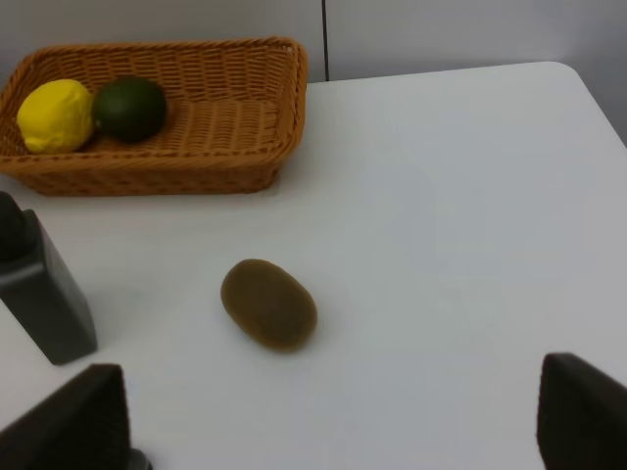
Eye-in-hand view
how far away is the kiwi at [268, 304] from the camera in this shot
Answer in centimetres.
42.5 centimetres from the camera.
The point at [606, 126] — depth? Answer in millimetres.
Somewhere near 601 millimetres.
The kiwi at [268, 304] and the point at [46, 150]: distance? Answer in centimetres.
It's about 29.6 centimetres.
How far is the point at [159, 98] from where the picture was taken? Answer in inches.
Looks like 24.3 inches.
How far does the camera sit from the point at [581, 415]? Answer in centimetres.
Looks like 10.2 centimetres.
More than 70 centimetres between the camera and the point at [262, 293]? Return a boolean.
false
